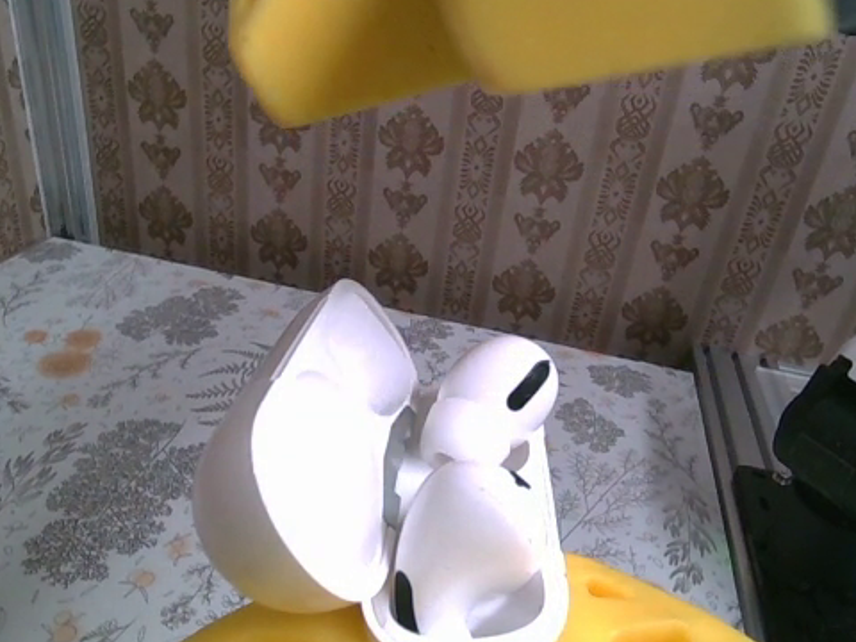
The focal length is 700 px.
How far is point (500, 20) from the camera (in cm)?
7.1
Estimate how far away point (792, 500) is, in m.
0.442
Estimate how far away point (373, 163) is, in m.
0.723
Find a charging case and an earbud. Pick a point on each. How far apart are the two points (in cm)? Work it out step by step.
Charging case: pixel (314, 469), depth ≈ 7.7 cm
Earbud: pixel (471, 539), depth ≈ 8.0 cm
Gap in the image plane ≈ 1.9 cm
Depth gap = 8.0 − 7.7 = 0.3 cm
Distance = √(gap in the image plane² + depth gap²) = √(1.9² + 0.3²) = 1.9 cm
